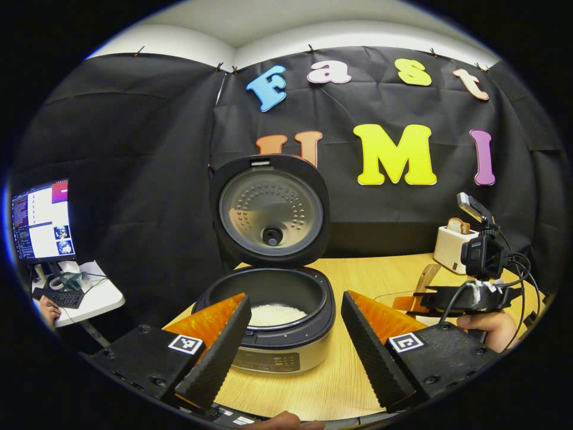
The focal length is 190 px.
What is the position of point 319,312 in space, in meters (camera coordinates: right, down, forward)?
(0.043, 0.151, 0.224)

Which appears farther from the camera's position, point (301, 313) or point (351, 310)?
point (301, 313)

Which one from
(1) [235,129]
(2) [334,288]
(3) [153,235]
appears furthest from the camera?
(1) [235,129]

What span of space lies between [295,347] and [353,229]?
0.656 m

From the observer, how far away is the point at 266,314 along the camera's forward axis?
328mm

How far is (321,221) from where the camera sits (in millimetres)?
336

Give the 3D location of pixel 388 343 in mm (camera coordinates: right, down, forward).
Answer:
(46, 68, 58)

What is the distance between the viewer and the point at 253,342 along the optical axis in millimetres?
168

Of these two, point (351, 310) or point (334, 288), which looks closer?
point (351, 310)

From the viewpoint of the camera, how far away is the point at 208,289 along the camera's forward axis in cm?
27.8

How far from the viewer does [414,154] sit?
1.962 ft

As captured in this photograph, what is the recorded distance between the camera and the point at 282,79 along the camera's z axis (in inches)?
31.04

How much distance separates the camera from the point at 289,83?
0.784 meters

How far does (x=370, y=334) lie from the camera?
0.074m

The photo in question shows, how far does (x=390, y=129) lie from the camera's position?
2.048 feet

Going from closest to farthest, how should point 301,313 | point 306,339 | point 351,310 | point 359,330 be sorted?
point 359,330 → point 351,310 → point 306,339 → point 301,313

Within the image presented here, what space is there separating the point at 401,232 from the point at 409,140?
437mm

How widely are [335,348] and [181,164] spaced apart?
1003 mm

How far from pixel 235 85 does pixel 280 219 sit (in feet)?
3.638

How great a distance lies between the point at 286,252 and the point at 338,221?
1.507 ft

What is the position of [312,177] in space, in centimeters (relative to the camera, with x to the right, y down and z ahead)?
(4.1, -6.8, 29.6)

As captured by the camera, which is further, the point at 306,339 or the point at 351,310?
the point at 306,339

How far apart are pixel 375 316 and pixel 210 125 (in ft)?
3.776
